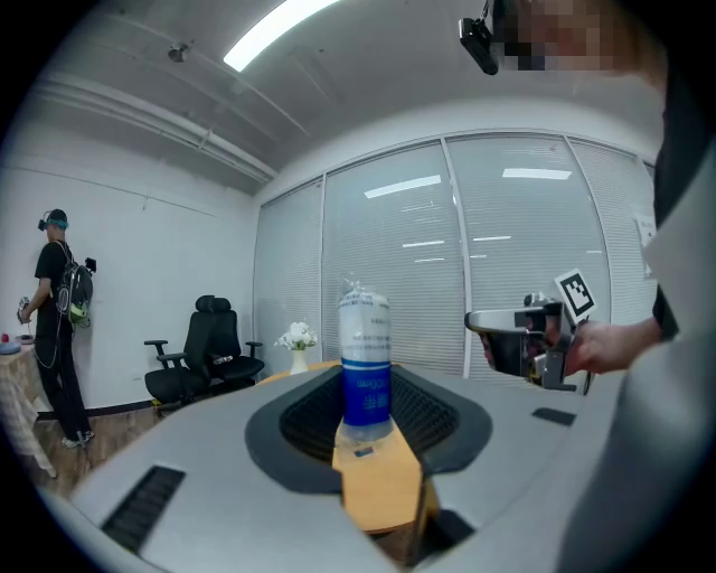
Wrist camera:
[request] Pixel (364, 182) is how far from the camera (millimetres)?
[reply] About 1304 mm
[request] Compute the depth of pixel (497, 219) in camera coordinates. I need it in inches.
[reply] About 33.8 in
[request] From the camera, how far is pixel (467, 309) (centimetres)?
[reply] About 91.0 cm
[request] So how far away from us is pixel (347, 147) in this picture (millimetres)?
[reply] About 1387 mm
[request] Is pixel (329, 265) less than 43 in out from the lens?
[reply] No
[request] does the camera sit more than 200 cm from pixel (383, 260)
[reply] No
